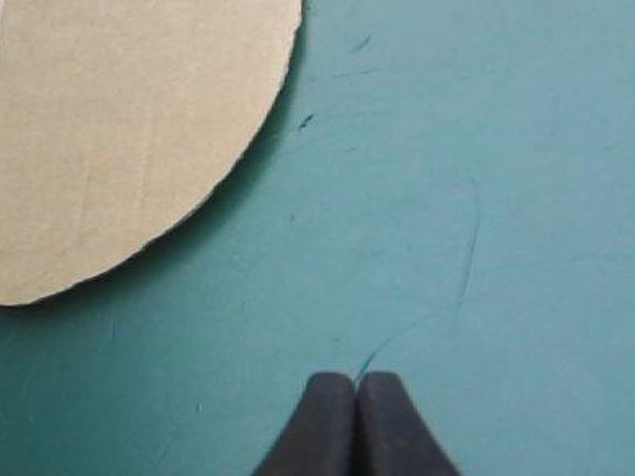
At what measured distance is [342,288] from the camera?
0.234 m

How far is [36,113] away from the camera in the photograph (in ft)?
0.839

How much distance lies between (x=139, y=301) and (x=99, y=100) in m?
0.067

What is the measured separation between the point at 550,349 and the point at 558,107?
7.6 centimetres

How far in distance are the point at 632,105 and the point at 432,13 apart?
70 millimetres

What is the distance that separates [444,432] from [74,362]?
4.13 inches

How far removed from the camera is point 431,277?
23.4 centimetres

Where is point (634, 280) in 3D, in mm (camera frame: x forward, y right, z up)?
(229, 91, -12)

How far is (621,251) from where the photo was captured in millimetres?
233

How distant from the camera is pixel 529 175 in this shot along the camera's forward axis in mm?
242

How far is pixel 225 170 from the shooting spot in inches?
9.65

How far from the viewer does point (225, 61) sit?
257mm

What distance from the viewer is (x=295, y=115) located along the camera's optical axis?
0.829 ft

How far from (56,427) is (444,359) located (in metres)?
0.108

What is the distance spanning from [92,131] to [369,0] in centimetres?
9.8

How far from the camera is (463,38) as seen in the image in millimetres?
258

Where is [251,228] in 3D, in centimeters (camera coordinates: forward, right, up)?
(24.2, -2.0, 0.3)

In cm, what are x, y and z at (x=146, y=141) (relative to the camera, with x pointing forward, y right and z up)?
(25.0, -5.2, 3.0)
